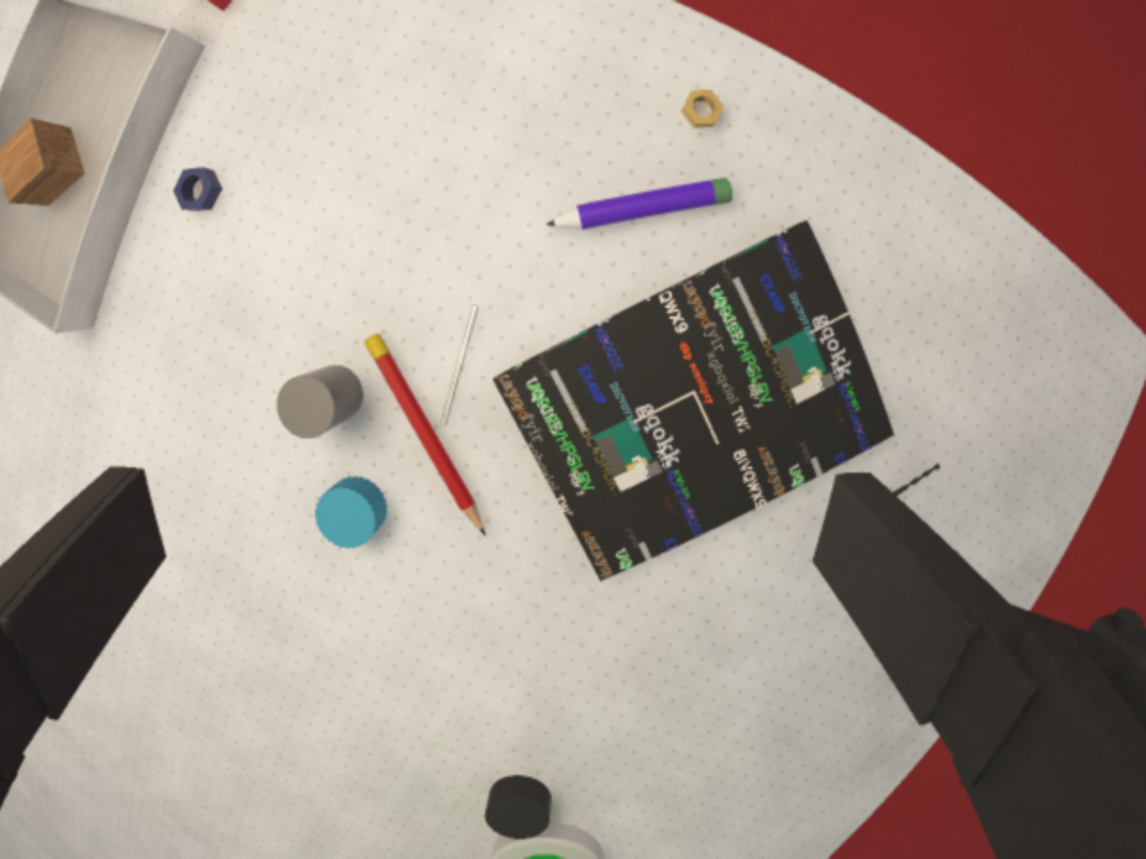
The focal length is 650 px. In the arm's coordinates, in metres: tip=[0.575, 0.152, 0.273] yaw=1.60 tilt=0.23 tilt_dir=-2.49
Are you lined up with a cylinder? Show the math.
Cylinder: at (319, 401)
Spot straight below the gripper: (556, 352)
Offset right in the picture ≈ -0.120 m
Offset up in the picture ≈ -0.024 m
Picture right, in the arm's axes = (cos(yaw), sin(yaw)) = (cos(1.60), sin(1.60)) = (-0.029, 1.000)
Picture up, in the arm's axes = (-sin(yaw), cos(yaw)) = (-1.000, -0.029)
Move = offset right * picture right + offset up * picture up = -0.120 * (-0.029, 1.000) + (-0.024) * (-1.000, -0.029) = (0.027, -0.119) m
New position = tip + move = (0.575, 0.152) + (0.027, -0.119) = (0.602, 0.033) m
Distance to move = sqrt(0.027^2 + (-0.119)^2) = 0.122 m
Lined up (within 0.02 m)? 0.122 >= 0.02, so no
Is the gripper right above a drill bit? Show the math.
Drill bit: at (915, 480)
Spot straight below the gripper: (556, 352)
Offset right in the picture ≈ 0.225 m
Offset up in the picture ≈ -0.068 m
Picture right, in the arm's axes = (cos(yaw), sin(yaw)) = (cos(1.60), sin(1.60)) = (-0.029, 1.000)
Picture up, in the arm's axes = (-sin(yaw), cos(yaw)) = (-1.000, -0.029)
Move = offset right * picture right + offset up * picture up = 0.225 * (-0.029, 1.000) + (-0.068) * (-1.000, -0.029) = (0.061, 0.227) m
New position = tip + move = (0.575, 0.152) + (0.061, 0.227) = (0.636, 0.379) m
Distance to move = sqrt(0.061^2 + 0.227^2) = 0.235 m
Lined up (within 0.02 m)? 0.235 >= 0.02, so no
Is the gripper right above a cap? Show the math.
Cap: at (351, 512)
Spot straight below the gripper: (556, 352)
Offset right in the picture ≈ -0.114 m
Offset up in the picture ≈ -0.092 m
Picture right, in the arm's axes = (cos(yaw), sin(yaw)) = (cos(1.60), sin(1.60)) = (-0.029, 1.000)
Picture up, in the arm's axes = (-sin(yaw), cos(yaw)) = (-1.000, -0.029)
Move = offset right * picture right + offset up * picture up = -0.114 * (-0.029, 1.000) + (-0.092) * (-1.000, -0.029) = (0.095, -0.111) m
New position = tip + move = (0.575, 0.152) + (0.095, -0.111) = (0.670, 0.041) m
Distance to move = sqrt(0.095^2 + (-0.111)^2) = 0.146 m
Lined up (within 0.02 m)? 0.146 >= 0.02, so no
